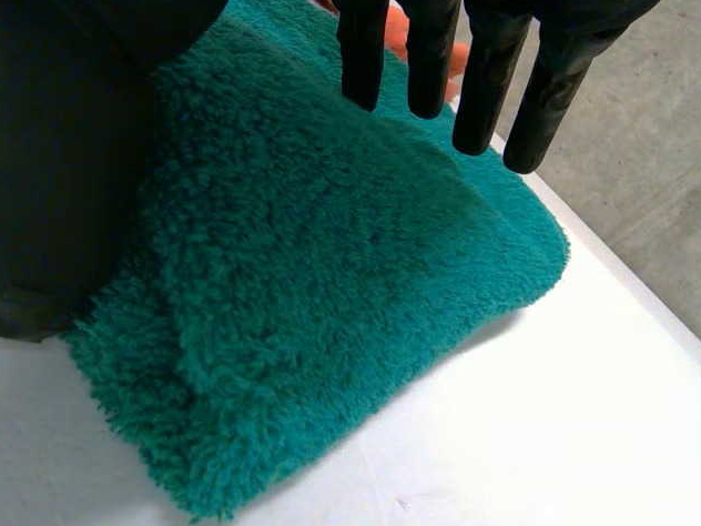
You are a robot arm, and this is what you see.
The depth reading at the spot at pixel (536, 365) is 7.9 in.
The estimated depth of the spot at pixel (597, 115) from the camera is 24.9 in.
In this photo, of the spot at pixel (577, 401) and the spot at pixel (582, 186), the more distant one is the spot at pixel (582, 186).
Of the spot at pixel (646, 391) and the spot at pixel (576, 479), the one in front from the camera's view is the spot at pixel (576, 479).
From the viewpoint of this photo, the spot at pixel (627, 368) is 10.6 in away.
